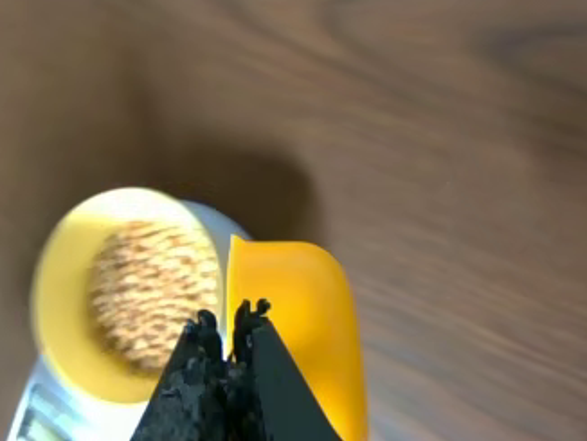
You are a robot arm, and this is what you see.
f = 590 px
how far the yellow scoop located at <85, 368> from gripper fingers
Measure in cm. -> 28.0 centimetres.
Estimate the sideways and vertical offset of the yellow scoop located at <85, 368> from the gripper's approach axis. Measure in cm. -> Left: 7.6 centimetres and down: 18.9 centimetres.
